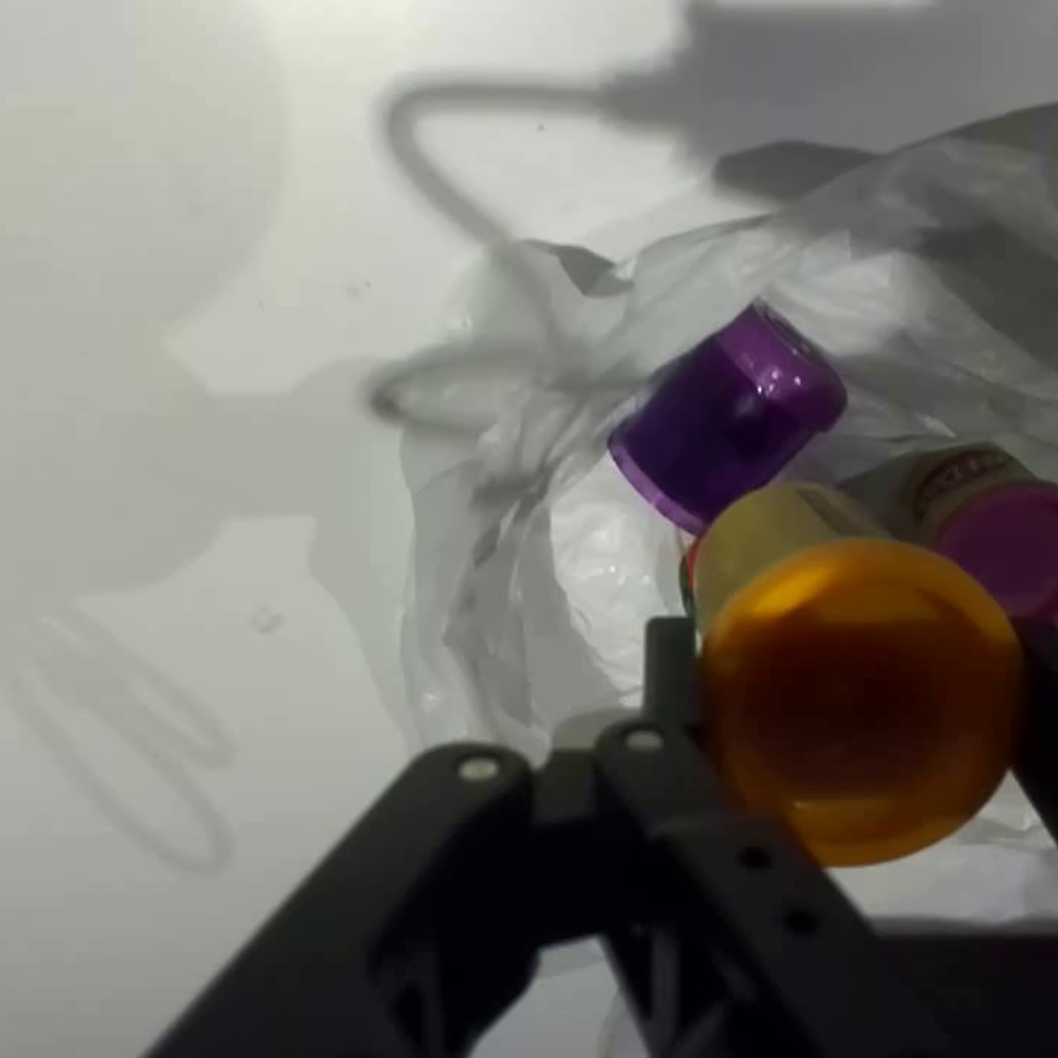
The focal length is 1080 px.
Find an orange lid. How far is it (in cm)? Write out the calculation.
Pixel: (860, 706)
Edges: (745, 586), (984, 802)
Size in pixels = sqrt((984 - 745)^2 + (802 - 586)^2) = 322 px
Physical size: about 4.7 cm
Distance from the camera = focal length * physical size / size in pixels = 1080 * 4.7 / 322 = 15.8 cm
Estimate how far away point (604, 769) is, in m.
0.12
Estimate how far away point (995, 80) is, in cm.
30.0
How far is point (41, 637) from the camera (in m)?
0.37
